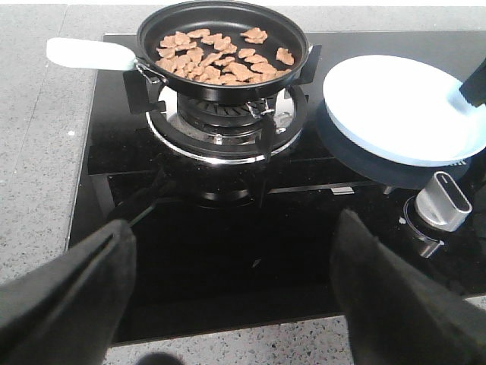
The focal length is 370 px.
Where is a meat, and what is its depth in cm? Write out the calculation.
Position in the image: (284, 56)
Opposite edges: (276, 51), (294, 61)
Apparent size = sqrt((294 - 276)^2 + (61 - 51)^2) = 21 px
Real size: about 2.2 cm
Distance = focal length * real size / apparent size = 370 * 2.2 / 21 = 38.8 cm
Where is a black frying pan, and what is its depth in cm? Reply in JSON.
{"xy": [230, 18], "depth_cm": 42.1}
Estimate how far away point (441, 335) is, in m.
0.07
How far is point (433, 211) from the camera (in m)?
0.33
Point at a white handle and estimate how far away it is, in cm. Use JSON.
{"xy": [80, 53], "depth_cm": 27.8}
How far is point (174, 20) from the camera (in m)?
0.40
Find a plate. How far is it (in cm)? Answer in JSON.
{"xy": [399, 106], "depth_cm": 44.6}
